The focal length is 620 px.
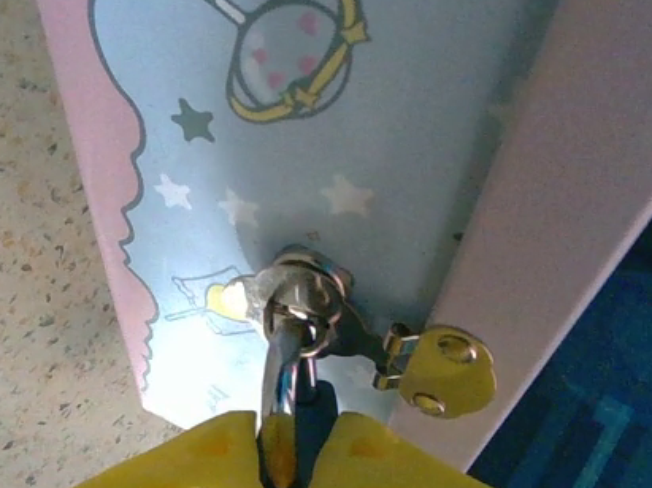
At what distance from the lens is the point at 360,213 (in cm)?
8.7

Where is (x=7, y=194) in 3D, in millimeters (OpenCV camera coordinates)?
(-63, -10, 116)

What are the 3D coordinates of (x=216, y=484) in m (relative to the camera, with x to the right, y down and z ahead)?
(-0.013, 0.028, 0.071)

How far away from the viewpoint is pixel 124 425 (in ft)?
0.691

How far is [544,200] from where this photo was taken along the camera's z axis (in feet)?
0.234

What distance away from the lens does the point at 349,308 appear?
3.90 inches

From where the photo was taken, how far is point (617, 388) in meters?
0.743

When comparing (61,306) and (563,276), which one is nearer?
(563,276)

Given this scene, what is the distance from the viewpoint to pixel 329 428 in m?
0.086

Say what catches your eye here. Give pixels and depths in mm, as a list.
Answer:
- brass clasp (444,371): 95 mm
- padlock (278,392): 88 mm
- keys (308,287): 97 mm
- pale cartoon tin (295,54): 73 mm

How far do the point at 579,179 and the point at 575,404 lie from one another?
0.749 meters

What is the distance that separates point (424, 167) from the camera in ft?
0.254

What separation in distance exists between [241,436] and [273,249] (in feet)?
0.105

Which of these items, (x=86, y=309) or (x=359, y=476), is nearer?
(x=359, y=476)

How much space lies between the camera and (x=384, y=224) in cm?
8.7

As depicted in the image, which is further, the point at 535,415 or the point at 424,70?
the point at 535,415

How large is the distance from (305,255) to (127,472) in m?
0.041

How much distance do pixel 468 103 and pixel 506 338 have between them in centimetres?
3.5
